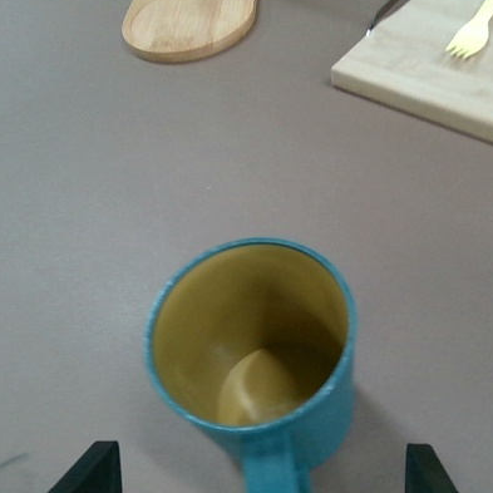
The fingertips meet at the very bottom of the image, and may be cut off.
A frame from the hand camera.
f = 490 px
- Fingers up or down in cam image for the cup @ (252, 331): up
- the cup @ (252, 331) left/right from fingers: left 0.5 inches
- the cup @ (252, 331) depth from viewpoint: 10.4 inches
